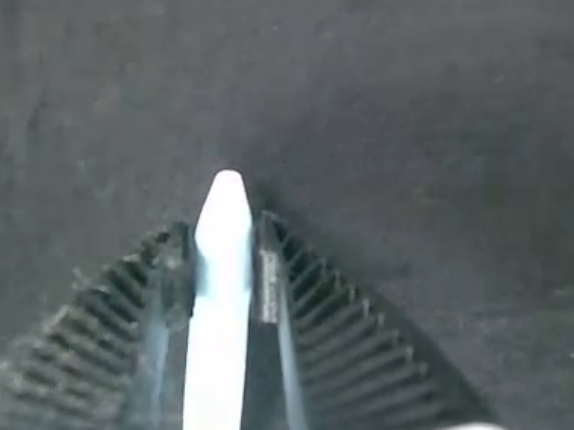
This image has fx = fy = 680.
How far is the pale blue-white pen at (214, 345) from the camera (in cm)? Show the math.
Physical size ≈ 1.1 cm
Edge pixels: (188, 344), (246, 348)
Size in the image = √((246 - 188)² + (348 - 344)²) = 58 px
Distance from the camera = focal length · physical size / size in the image = 680 · 1.1 / 58 = 12.9 cm
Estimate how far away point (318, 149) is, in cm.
13.3
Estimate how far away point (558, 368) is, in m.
0.149
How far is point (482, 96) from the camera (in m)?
0.130
